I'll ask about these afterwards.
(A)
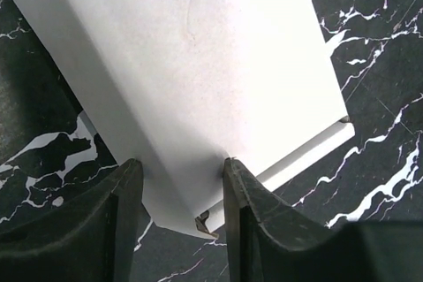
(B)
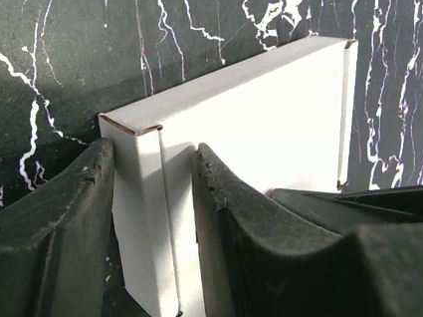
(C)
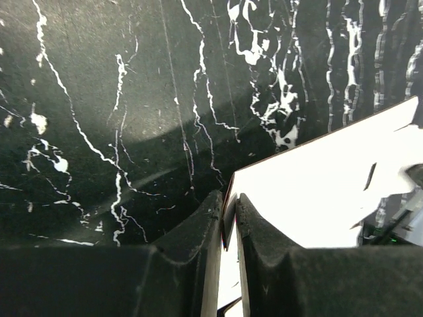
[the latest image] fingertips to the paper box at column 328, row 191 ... 90 millimeters.
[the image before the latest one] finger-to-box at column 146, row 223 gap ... 25 millimeters.
